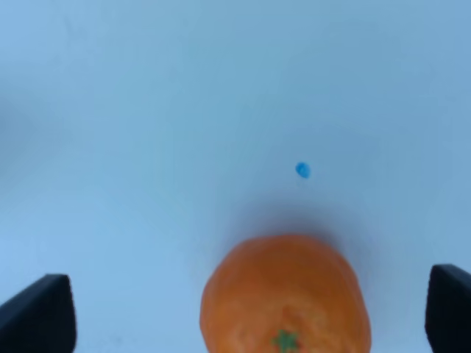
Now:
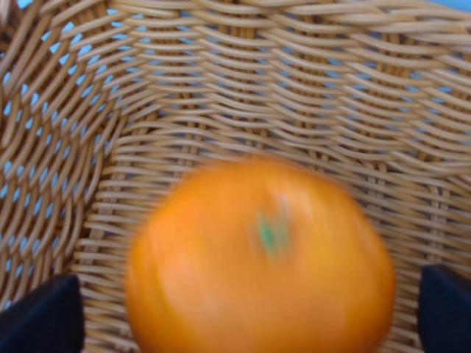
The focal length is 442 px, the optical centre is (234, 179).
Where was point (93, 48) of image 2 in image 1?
out of view
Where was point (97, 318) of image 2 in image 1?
out of view
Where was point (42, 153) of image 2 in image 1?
out of view
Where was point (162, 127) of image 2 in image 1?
out of view
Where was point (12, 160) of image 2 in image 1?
out of view
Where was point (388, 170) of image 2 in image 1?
out of view
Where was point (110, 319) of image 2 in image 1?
out of view
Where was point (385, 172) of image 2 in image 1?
out of view
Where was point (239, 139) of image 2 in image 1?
out of view
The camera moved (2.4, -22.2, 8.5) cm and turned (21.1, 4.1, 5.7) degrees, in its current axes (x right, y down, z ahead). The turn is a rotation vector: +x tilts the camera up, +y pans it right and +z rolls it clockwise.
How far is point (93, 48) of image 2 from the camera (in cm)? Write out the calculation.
In image 1: out of view, so can't triangulate
Estimated depth ~ 15.1 cm
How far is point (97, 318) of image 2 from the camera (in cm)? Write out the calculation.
In image 1: out of view, so can't triangulate
Estimated depth ~ 16.1 cm
